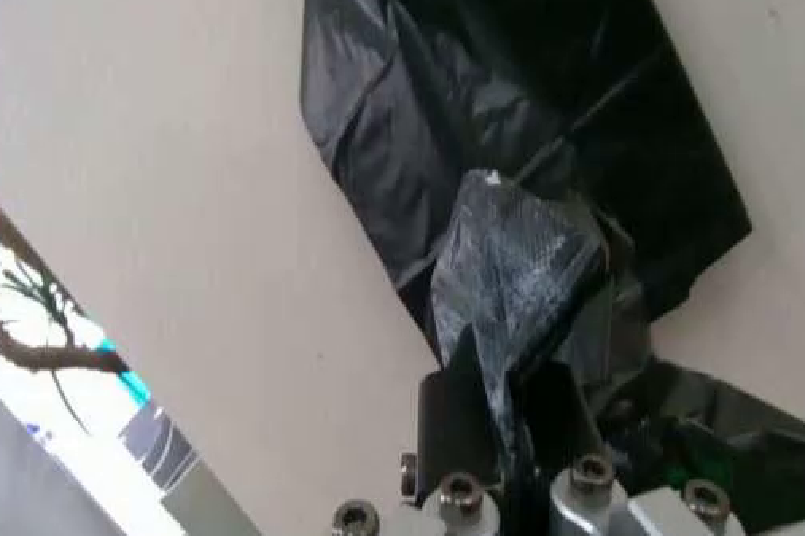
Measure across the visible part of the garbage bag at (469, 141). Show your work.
True span ≈ 31.4 cm
Edge pixels: (323, 159), (701, 113)
Apparent span = √((701 - 323)² + (159 - 113)²) = 381 px
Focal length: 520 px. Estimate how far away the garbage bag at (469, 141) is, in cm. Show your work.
Depth = focal length × true span / apparent span = 520 × 31.4 / 381 = 42.9 cm
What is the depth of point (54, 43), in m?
0.555
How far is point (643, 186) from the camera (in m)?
0.407
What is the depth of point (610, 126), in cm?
39.7
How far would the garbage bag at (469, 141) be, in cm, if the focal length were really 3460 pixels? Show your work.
Depth = focal length × true span / apparent span = 3460 × 31.4 / 381 = 285.2 cm
